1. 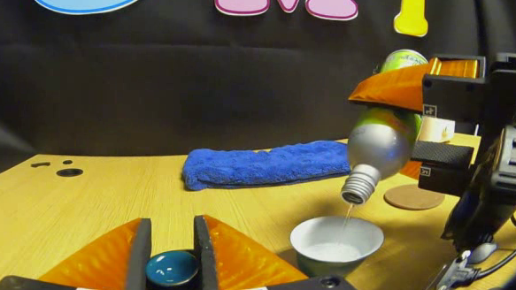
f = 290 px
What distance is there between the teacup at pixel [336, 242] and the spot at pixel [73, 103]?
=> About 0.568 meters
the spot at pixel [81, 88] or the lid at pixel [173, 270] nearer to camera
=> The lid at pixel [173, 270]
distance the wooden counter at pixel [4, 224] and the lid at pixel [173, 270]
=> About 0.310 meters
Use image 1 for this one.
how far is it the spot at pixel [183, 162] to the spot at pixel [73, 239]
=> About 0.366 meters
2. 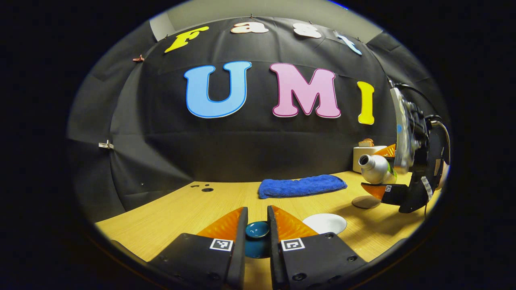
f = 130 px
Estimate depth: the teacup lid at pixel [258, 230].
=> About 0.085 meters
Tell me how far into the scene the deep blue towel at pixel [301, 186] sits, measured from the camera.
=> About 0.483 meters
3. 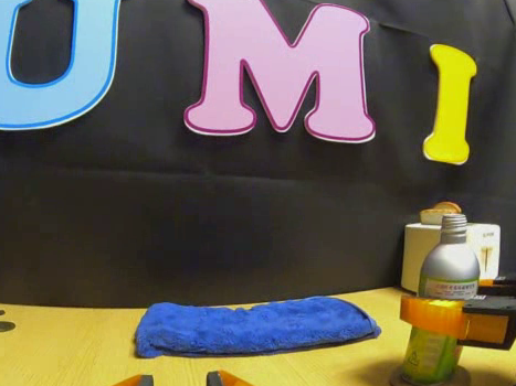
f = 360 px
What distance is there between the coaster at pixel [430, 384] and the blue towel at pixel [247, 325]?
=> About 0.286 meters
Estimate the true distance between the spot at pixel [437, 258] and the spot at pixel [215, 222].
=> About 0.394 meters
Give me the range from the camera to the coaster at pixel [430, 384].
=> About 0.291 meters
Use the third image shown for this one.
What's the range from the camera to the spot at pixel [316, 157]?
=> About 0.660 meters
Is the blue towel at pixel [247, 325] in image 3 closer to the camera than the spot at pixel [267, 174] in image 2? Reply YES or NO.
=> YES
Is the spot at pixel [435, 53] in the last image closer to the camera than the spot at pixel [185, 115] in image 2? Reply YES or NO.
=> NO
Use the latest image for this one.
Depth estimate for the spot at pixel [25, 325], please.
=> About 0.452 meters
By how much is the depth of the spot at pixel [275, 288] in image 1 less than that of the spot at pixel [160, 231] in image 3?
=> 0.504 meters
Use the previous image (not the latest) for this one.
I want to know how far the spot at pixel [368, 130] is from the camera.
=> About 0.613 meters
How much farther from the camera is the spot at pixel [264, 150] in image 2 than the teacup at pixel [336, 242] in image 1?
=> 0.360 meters
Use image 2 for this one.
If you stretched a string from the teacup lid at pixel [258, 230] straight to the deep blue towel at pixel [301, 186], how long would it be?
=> About 0.442 meters
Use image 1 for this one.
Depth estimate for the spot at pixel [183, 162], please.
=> About 0.617 meters
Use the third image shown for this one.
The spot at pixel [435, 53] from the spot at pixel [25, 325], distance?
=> About 1.057 meters
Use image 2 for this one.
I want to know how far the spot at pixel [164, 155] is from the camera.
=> About 0.547 meters
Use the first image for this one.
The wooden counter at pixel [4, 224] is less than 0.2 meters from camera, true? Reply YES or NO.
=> NO
